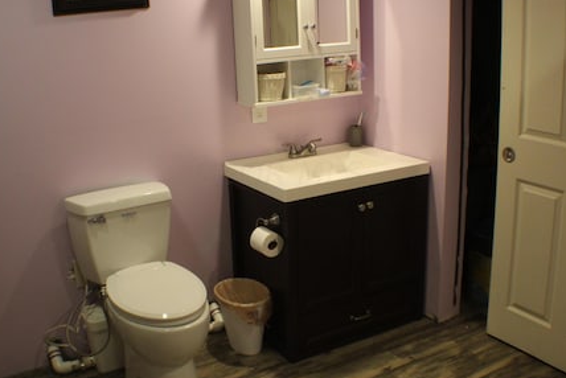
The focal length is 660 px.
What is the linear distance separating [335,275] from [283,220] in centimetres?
39

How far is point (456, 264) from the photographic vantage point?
335 centimetres

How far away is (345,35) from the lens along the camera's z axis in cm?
323

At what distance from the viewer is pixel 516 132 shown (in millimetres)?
2858

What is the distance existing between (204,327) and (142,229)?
57 centimetres

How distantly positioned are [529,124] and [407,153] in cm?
68

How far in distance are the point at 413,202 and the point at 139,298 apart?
1379 mm

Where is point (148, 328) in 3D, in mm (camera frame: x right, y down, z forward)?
(-502, 522, 2492)

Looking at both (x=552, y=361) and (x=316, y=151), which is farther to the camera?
(x=316, y=151)

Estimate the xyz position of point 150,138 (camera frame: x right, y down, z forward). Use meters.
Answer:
(-0.61, -0.23, 3.03)

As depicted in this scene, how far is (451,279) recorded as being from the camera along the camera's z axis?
3338 millimetres

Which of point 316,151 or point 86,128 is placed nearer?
point 86,128

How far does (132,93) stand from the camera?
9.64 feet

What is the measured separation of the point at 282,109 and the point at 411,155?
69 cm

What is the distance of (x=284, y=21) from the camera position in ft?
10.0

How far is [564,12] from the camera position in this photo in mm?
2565

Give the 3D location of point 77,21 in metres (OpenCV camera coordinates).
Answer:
(-0.86, -0.70, 2.76)

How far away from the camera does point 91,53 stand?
282cm

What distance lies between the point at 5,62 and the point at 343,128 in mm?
1730

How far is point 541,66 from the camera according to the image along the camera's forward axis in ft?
8.82
